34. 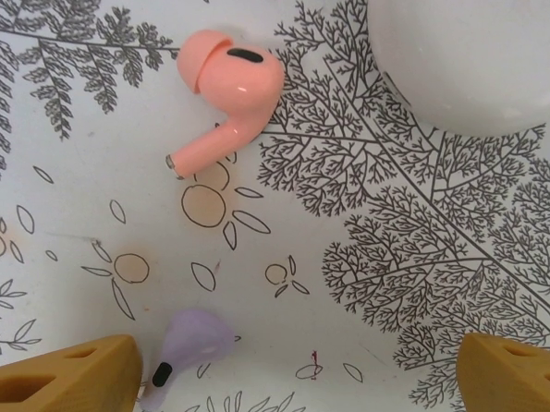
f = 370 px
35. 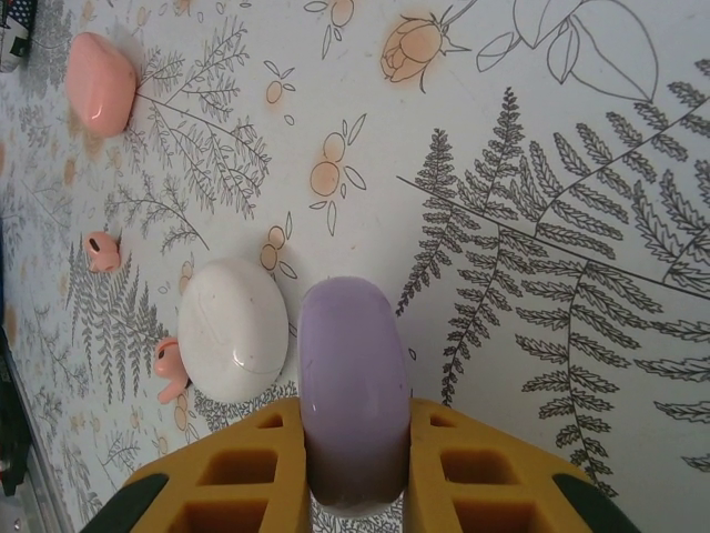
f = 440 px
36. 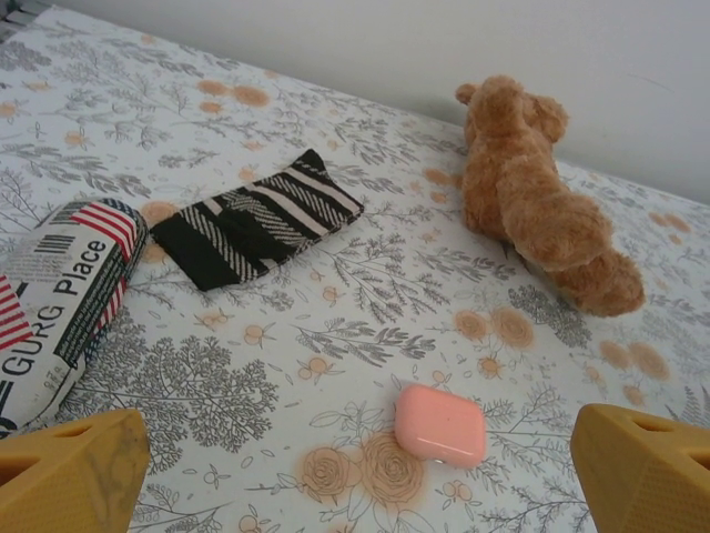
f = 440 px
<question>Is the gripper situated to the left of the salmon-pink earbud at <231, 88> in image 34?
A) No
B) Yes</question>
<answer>A) No</answer>
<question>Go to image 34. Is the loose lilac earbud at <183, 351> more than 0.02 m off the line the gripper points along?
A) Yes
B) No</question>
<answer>A) Yes</answer>
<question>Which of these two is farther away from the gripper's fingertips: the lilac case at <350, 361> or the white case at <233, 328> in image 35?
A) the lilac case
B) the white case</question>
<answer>B) the white case</answer>
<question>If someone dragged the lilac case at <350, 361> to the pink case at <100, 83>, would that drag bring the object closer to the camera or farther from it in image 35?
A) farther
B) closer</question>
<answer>A) farther</answer>
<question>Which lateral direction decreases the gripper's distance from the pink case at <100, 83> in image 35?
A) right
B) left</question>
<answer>B) left</answer>
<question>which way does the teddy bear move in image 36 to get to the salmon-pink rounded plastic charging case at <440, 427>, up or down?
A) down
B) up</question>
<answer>A) down</answer>
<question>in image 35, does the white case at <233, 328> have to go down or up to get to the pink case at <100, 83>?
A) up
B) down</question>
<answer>A) up</answer>
